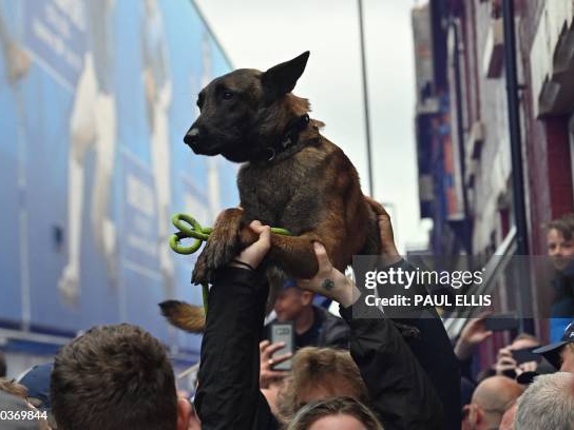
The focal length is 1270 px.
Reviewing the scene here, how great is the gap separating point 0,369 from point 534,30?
6542 mm

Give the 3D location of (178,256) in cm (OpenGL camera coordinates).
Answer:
(-184, -71, -2170)

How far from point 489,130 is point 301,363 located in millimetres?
13799

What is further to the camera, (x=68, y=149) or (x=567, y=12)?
(x=68, y=149)

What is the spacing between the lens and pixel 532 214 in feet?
38.8

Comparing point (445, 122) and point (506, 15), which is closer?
point (506, 15)

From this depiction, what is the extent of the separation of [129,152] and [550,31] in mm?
11233

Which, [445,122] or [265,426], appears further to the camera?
[445,122]

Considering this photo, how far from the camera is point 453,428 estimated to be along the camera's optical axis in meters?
3.38

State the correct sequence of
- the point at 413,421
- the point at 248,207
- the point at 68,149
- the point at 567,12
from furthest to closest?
the point at 68,149 → the point at 567,12 → the point at 248,207 → the point at 413,421

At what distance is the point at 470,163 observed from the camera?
2162 cm

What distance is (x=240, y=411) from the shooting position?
302 centimetres

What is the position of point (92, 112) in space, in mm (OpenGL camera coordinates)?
(-2596, 1372, -17015)

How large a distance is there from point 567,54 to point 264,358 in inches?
161

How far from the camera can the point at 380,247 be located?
154 inches

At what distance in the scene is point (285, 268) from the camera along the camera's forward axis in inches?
133

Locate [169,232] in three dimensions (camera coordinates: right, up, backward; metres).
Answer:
(-1.89, -0.28, -20.50)

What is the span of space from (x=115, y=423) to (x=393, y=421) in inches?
32.5

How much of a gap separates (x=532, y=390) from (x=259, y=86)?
49.5 inches

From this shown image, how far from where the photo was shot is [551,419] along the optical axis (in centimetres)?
305

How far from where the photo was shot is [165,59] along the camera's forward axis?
21.1m

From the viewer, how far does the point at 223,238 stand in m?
3.22

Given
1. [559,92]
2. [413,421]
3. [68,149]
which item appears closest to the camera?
[413,421]
